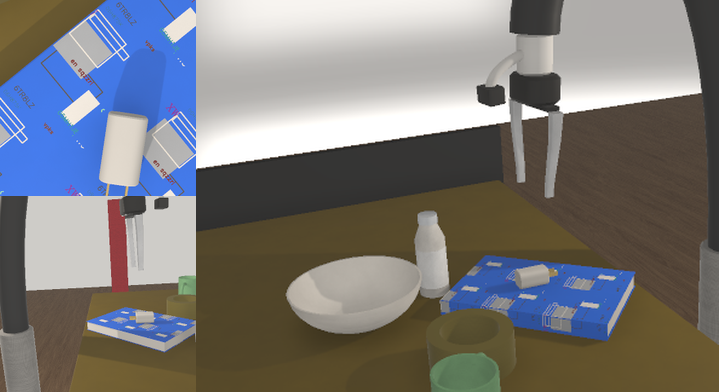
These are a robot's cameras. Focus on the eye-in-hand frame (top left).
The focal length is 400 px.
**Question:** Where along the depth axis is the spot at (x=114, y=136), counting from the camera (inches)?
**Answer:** 10.0

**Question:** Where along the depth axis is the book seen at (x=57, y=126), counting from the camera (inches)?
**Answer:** 11.1

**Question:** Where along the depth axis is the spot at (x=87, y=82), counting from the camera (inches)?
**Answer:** 11.0

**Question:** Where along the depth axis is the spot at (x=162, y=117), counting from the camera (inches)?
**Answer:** 10.9

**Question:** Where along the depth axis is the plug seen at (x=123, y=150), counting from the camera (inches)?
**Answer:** 10.0

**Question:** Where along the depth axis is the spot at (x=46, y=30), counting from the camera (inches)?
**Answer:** 11.9

